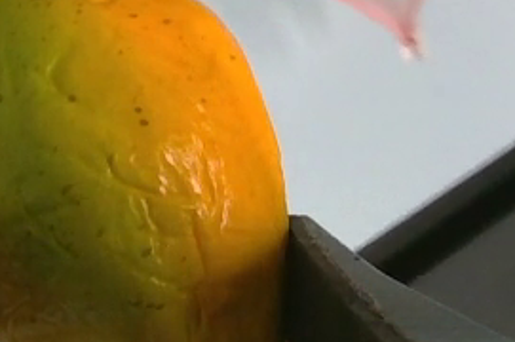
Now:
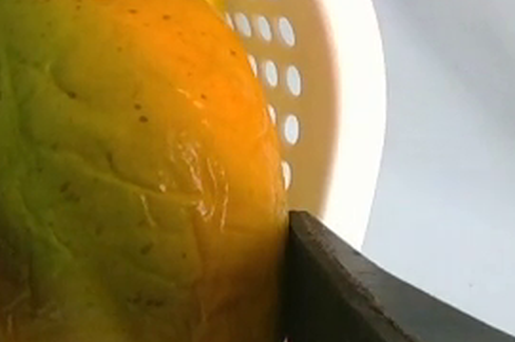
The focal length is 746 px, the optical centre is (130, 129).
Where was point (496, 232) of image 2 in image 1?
hidden
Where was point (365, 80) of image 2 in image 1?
out of view
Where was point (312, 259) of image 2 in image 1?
on the gripper
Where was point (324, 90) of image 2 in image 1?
out of view
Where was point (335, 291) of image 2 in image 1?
on the gripper
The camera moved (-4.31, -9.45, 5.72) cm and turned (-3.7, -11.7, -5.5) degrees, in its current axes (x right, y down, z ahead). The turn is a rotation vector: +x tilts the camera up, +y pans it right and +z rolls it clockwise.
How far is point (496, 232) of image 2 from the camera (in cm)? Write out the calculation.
Match in image 1: hidden, so can't triangulate
Depth ≈ 26.4 cm
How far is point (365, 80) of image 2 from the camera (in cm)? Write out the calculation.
Match in image 1: out of view, so can't triangulate
Depth ≈ 15.5 cm
